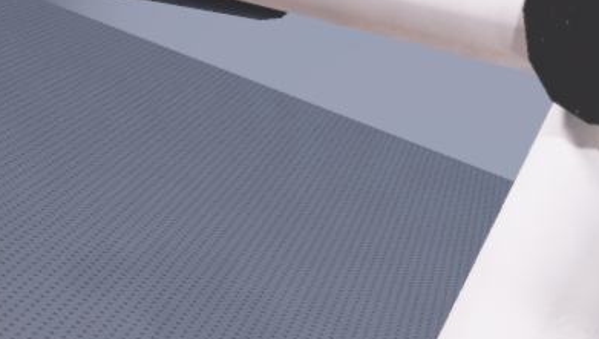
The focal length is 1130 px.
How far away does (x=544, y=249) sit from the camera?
36.8 centimetres

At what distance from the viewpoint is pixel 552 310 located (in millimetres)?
371

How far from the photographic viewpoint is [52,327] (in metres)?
2.513

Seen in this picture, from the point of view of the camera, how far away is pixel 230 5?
0.536 metres

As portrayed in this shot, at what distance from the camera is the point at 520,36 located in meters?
0.381

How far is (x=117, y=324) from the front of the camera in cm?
260.6
